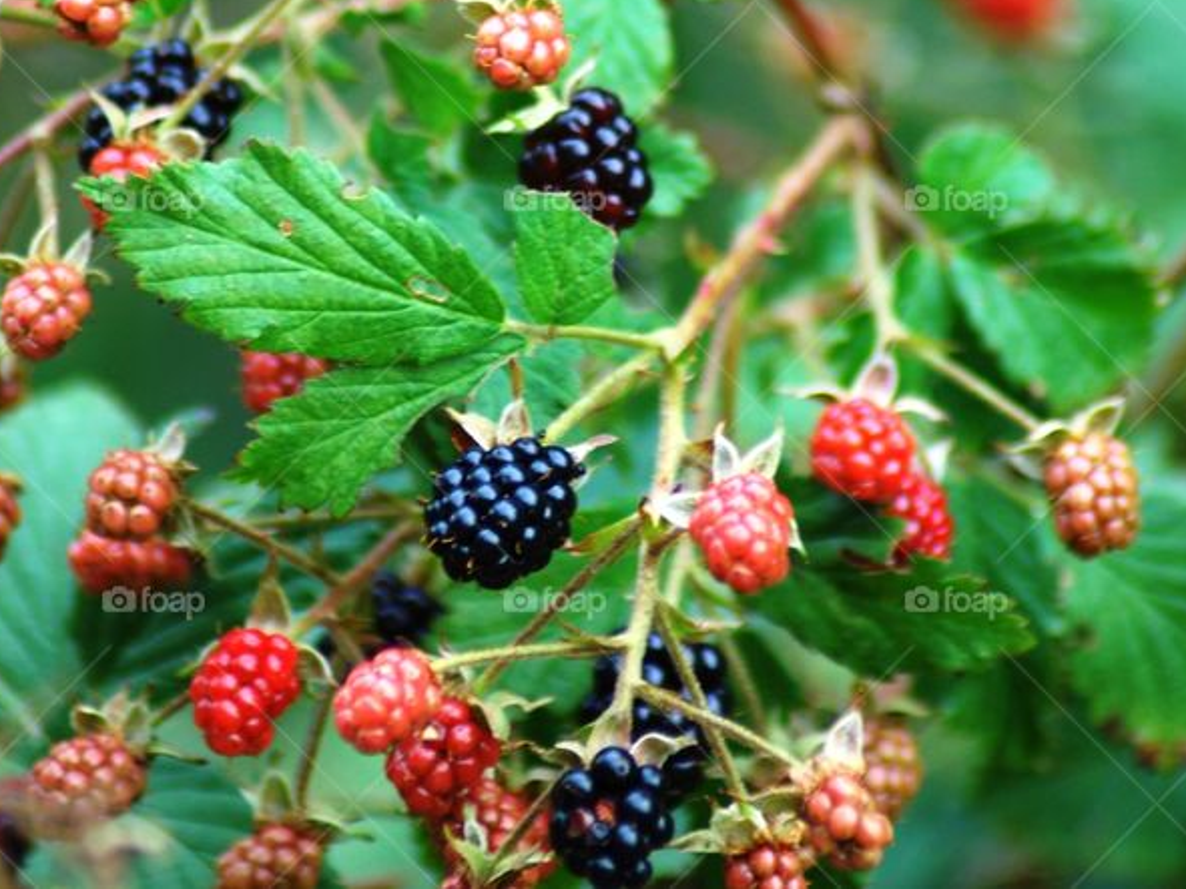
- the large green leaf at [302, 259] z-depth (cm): 31.8
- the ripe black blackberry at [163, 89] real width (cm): 1.4
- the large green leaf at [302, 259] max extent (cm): 4.9
